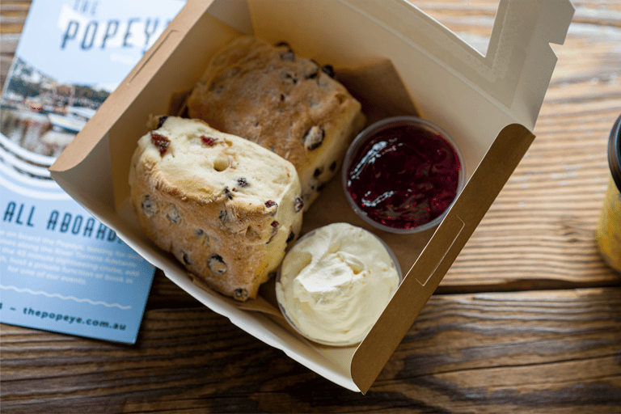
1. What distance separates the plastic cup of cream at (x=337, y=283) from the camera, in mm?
338 mm
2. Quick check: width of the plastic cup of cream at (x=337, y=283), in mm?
69 mm
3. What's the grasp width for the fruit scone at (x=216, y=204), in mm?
75 mm
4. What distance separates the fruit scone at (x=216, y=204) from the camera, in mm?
320 mm
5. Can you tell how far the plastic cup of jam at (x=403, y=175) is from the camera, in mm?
365 mm
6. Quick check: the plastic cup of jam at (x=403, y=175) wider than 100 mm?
no
